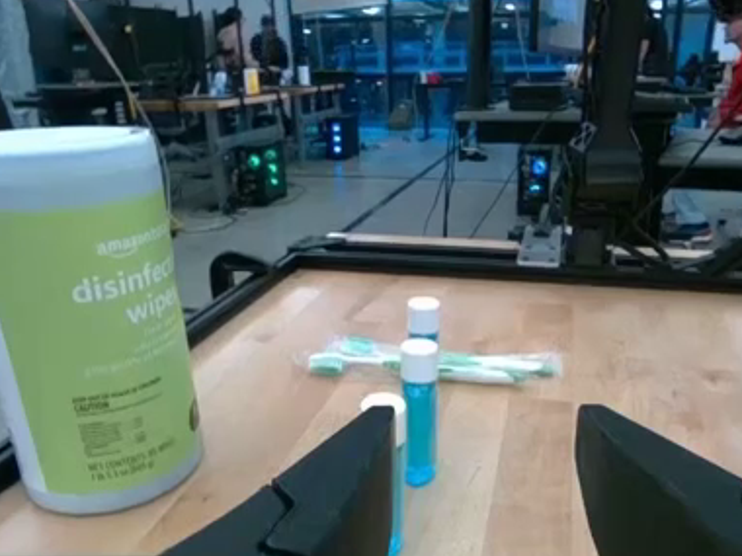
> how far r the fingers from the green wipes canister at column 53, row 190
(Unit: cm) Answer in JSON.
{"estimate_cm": 29.2}
